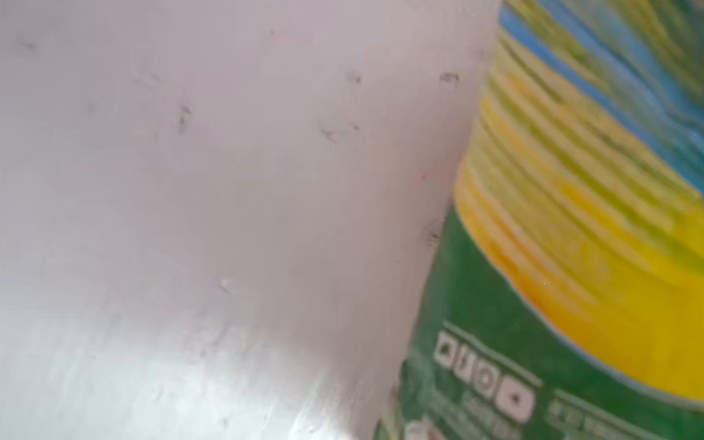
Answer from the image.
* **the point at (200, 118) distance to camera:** 4.8 inches
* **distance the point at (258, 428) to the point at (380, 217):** 2.0 inches
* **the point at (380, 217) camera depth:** 4.8 inches
